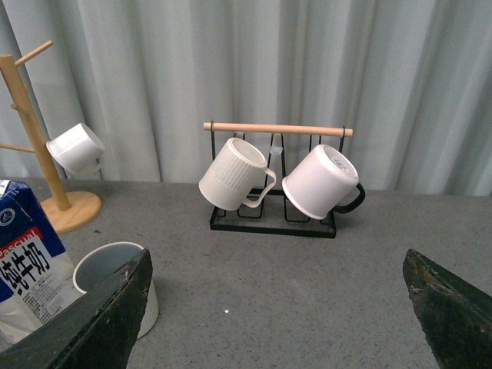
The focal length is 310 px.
In this picture, how far from the camera is the milk near column 31, row 269? -> 29.3 centimeters
Please say if the cup near column 96, row 265 is on the left or right of the tool. -> left
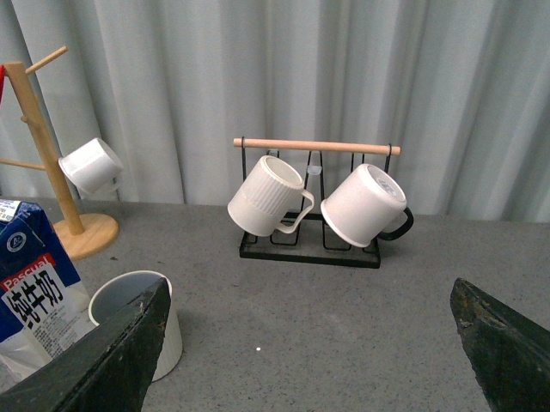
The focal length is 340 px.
In this picture, how far from the camera is the milk near column 34, row 296? -> 28.8 centimeters
Please say if the milk near column 34, row 296 is on the left or right of the tool. -> left
